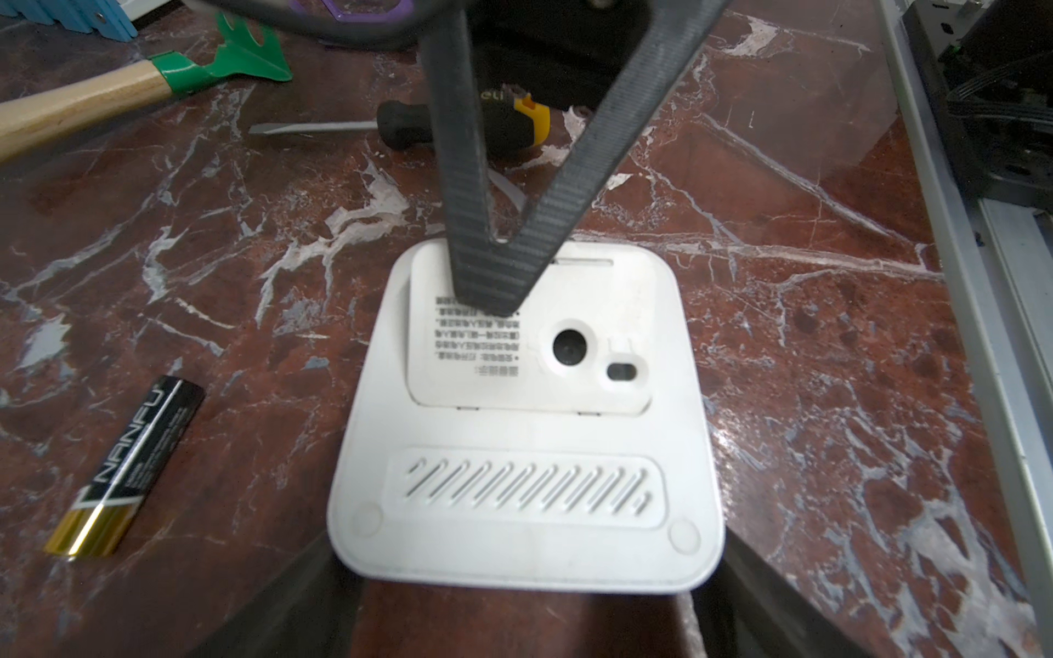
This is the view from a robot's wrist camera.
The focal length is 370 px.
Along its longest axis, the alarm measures 8.0 centimeters.
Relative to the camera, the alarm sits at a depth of 8.0 centimeters.
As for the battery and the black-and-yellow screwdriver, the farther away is the black-and-yellow screwdriver.
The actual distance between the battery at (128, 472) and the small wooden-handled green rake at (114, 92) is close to 20.6 centimeters.
